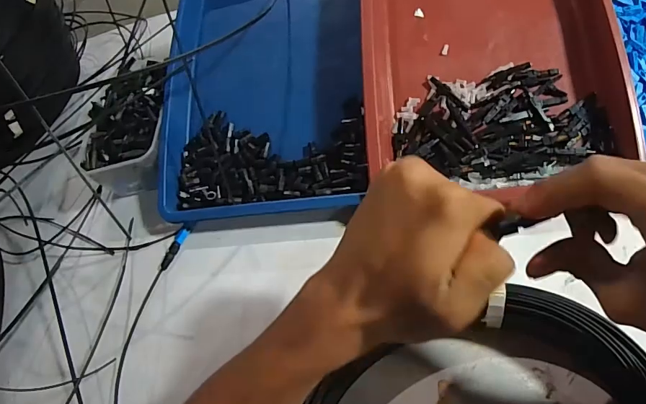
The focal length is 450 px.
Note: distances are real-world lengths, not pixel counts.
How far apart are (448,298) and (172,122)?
1.239 feet

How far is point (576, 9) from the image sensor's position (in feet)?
1.352

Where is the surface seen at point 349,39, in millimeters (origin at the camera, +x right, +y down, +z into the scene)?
(22, -177, 464)

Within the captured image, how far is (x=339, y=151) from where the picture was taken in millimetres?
440

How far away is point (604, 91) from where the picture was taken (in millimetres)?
382

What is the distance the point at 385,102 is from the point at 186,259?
255mm

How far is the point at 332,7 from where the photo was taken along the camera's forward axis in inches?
18.84

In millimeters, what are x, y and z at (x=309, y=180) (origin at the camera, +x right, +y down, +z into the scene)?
(-13, -20, 437)

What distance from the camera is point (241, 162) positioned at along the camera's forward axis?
18.14 inches

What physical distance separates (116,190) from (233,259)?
205 millimetres

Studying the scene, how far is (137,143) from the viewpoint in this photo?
45.4cm

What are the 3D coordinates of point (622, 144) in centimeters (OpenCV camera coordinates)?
(28.3, -5.8, 35.3)

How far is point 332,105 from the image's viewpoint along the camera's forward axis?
451mm

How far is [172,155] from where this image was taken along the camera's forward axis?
1.513 feet

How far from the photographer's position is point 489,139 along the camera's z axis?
405 millimetres
